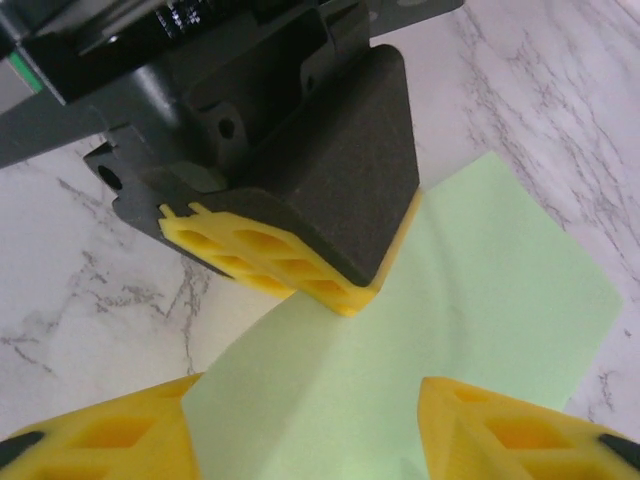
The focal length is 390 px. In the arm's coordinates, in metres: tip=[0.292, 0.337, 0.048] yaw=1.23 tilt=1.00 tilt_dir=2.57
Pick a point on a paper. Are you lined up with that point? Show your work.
Paper: pixel (492, 302)
Going straight down, the gripper lands at: (294, 408)
Error right in the picture: about 0.087 m
Error up in the picture: about 0.048 m
Picture right, in the arm's axes = (cos(yaw), sin(yaw)) = (cos(1.23), sin(1.23)) = (0.334, 0.942)
Picture up, in the arm's axes = (-sin(yaw), cos(yaw)) = (-0.942, 0.334)
Move = error right * picture right + error up * picture up = 0.087 * (0.334, 0.942) + 0.048 * (-0.942, 0.334) = (-0.016, 0.098) m
Target = tip + move = (0.292, 0.337) + (-0.016, 0.098) = (0.276, 0.435) m
Length of the move = sqrt((-0.016)^2 + 0.098^2) = 0.099 m
Lined up (within 0.02 m)? 0.099 >= 0.02, so no
